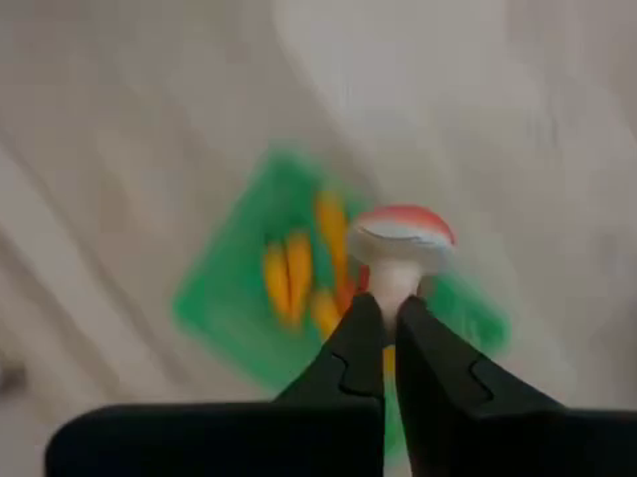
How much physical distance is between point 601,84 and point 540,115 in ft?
0.118

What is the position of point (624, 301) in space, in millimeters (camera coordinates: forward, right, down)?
(248, 188, 39)

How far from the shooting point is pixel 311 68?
0.837ft

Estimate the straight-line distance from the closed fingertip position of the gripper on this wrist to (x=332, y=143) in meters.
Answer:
0.173

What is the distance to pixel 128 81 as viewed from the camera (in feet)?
0.911

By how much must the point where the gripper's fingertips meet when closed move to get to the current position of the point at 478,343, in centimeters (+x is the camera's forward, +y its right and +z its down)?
(16.3, 8.3, 4.9)

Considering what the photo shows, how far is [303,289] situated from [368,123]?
0.108 meters

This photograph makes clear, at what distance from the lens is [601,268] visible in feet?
0.809

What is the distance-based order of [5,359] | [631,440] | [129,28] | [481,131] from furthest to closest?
1. [5,359]
2. [129,28]
3. [481,131]
4. [631,440]

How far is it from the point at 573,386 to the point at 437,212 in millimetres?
146

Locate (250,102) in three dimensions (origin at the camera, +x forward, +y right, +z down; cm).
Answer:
(26.6, -4.1, -8.2)

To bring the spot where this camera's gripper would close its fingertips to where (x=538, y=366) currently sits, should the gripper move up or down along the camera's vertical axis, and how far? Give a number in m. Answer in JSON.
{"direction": "down", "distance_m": 0.064}

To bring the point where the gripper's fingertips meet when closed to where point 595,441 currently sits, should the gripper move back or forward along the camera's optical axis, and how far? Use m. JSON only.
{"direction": "back", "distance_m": 0.074}

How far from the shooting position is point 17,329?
33.2 cm

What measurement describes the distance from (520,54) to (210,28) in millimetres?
181

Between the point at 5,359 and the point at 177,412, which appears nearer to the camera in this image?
the point at 177,412

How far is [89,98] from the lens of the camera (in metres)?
0.285

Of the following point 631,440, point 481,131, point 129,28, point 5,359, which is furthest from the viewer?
point 5,359

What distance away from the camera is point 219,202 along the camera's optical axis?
283 millimetres

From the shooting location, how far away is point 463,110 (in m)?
0.244

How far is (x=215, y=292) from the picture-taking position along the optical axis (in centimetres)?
29.6

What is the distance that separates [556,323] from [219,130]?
0.244 meters

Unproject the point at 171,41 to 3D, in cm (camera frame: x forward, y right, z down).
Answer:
(26.7, -8.7, -11.8)

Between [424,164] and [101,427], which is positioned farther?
[424,164]

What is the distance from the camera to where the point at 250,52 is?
26.0cm

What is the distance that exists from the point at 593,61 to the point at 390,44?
0.113m

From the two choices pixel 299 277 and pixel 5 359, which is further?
pixel 5 359
